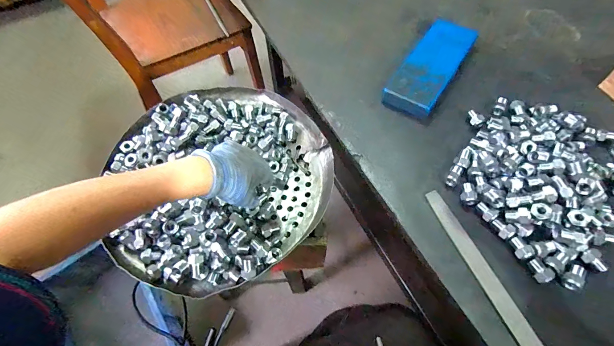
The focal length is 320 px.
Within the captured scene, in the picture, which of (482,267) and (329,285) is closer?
(482,267)

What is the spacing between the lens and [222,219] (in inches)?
18.07

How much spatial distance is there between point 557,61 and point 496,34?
0.408ft

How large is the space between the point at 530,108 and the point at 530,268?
281 mm

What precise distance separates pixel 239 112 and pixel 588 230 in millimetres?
562

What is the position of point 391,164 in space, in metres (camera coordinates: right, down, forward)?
(0.138, -0.014, 0.524)

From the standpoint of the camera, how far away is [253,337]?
3.219 ft

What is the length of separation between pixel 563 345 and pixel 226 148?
0.480 m

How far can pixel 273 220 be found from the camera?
52.1 centimetres

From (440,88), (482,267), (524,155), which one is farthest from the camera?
(440,88)

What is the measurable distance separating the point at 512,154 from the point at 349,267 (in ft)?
2.094

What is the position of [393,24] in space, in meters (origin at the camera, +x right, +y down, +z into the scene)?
(0.191, -0.327, 0.707)

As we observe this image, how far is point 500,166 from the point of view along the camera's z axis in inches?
18.82

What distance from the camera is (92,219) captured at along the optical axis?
12.16 inches

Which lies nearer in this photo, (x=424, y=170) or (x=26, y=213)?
(x=26, y=213)

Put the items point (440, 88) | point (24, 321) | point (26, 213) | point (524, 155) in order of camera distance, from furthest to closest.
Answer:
point (440, 88)
point (524, 155)
point (26, 213)
point (24, 321)

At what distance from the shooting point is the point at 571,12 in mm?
682

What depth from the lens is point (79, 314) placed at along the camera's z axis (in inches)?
34.52

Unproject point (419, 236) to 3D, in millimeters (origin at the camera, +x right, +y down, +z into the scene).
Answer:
(161, 91, 460)

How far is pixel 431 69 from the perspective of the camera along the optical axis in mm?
582

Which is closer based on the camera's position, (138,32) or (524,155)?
(524,155)

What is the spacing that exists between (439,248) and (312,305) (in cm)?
65.6

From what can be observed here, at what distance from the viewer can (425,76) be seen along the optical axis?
574 millimetres
